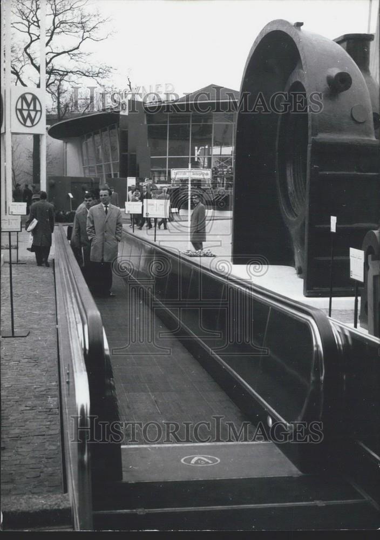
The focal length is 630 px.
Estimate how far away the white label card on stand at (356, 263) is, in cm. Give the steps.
Edges: (356, 248), (356, 281)
Actual size: about 31.8 cm
Size in the image = 281 - 248 = 33 px
Distance = focal length * actual size / size in the image = 630 * 31.8 / 33 = 607.1 cm
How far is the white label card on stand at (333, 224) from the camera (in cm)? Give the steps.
Edges: (333, 216), (333, 233)
Actual size: about 23.7 cm
Size in the image = 233 - 216 = 17 px
Distance = focal length * actual size / size in the image = 630 * 23.7 / 17 = 878.3 cm
